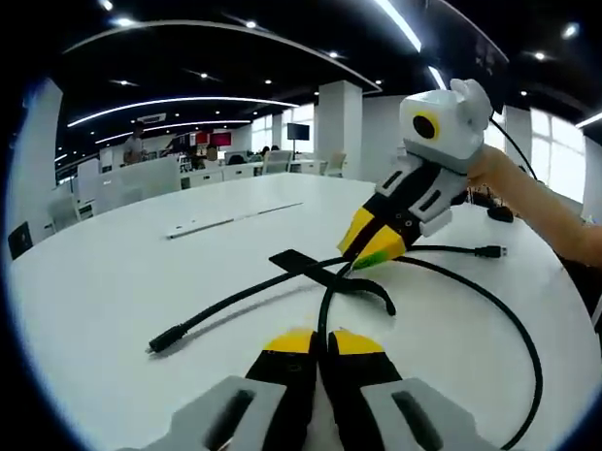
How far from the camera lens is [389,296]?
15.2 cm

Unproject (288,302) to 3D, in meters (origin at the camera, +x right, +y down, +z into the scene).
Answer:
(-0.010, 0.060, 0.154)

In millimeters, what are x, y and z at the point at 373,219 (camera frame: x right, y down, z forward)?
(63, -5, 173)

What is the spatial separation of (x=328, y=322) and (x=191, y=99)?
5423 mm

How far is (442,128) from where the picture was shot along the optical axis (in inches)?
4.62

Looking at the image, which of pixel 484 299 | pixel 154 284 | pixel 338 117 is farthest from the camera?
pixel 338 117

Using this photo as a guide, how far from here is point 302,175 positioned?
1.010m

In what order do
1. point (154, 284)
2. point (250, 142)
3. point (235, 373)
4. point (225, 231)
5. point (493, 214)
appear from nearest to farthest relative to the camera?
point (235, 373) < point (154, 284) < point (225, 231) < point (493, 214) < point (250, 142)

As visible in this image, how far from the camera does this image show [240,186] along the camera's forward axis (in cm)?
72.8

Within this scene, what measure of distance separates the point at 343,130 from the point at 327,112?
60.3 cm

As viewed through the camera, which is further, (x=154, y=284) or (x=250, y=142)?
(x=250, y=142)

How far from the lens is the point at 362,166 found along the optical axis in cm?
495.5

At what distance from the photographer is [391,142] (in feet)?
13.944

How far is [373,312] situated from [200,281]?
0.157 meters

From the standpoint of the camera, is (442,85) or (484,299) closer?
(484,299)

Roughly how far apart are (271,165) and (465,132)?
266.6 cm

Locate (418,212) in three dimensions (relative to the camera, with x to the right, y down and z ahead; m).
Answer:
(0.096, -0.011, 0.149)

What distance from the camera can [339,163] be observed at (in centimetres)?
339.3

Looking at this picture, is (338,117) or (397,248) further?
(338,117)

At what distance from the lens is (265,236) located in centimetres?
28.1

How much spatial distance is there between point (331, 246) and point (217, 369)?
7.31 inches

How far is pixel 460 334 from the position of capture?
0.098 m

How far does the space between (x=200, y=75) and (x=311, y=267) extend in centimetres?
461.8
